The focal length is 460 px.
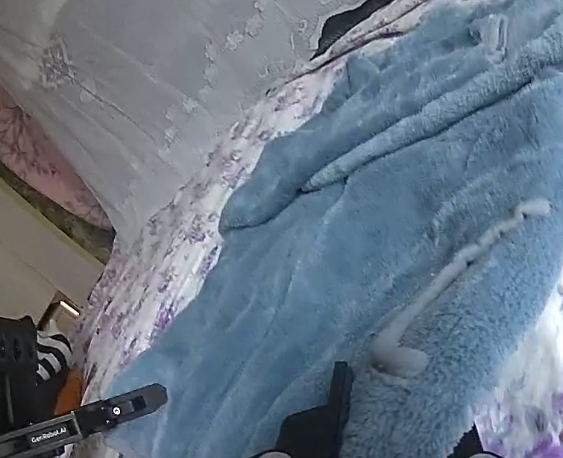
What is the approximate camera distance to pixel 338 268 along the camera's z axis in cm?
23.4

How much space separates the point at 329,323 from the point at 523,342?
9.5cm

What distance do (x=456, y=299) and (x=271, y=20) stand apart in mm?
889

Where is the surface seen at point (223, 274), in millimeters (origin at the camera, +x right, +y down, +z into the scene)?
(-49, 38, 383)

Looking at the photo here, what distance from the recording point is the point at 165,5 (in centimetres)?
93.2

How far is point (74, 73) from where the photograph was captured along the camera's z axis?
3.705 feet

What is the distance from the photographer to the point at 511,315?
0.115 m

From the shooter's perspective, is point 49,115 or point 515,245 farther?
point 49,115

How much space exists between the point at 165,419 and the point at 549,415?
0.235 m

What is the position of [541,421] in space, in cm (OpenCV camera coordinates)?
(6.9, 5.2, 10.2)

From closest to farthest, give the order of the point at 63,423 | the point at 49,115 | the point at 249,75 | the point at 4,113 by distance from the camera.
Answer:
the point at 63,423
the point at 249,75
the point at 49,115
the point at 4,113

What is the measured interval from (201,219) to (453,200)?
1.586ft

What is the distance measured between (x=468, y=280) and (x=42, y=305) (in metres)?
2.065

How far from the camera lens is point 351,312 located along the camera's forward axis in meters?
0.197

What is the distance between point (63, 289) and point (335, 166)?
1904 mm

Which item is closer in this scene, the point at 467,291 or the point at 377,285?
the point at 467,291

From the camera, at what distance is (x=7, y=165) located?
178.1 centimetres

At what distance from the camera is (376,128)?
1.015 feet

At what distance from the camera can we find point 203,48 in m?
0.981

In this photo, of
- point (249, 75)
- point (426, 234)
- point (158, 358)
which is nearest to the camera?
point (426, 234)

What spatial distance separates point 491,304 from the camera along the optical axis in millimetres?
118

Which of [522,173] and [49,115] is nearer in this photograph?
[522,173]

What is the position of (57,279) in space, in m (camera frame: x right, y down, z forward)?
(-1.030, 0.205, 1.899)
